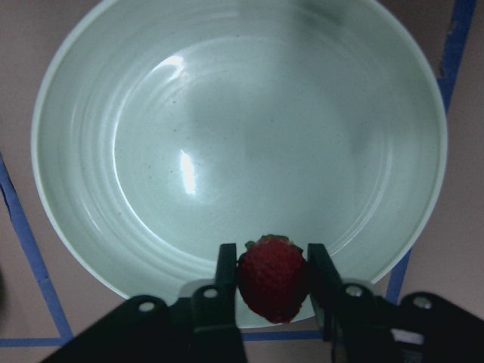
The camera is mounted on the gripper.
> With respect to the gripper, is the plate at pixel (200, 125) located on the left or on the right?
left
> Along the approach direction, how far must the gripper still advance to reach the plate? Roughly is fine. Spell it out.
three centimetres
